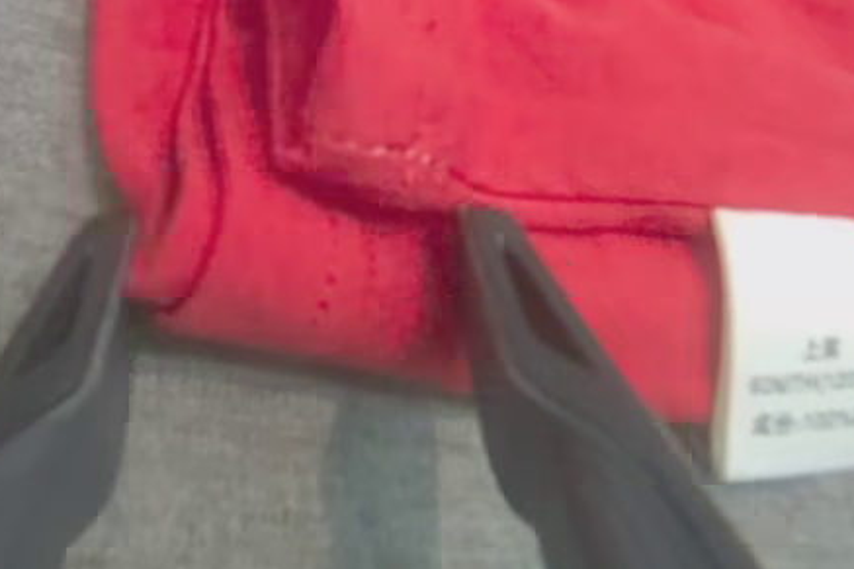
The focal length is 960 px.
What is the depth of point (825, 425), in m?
0.114
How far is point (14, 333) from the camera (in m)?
0.087
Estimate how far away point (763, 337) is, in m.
0.111
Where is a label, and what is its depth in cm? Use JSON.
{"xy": [808, 362], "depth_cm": 11.2}
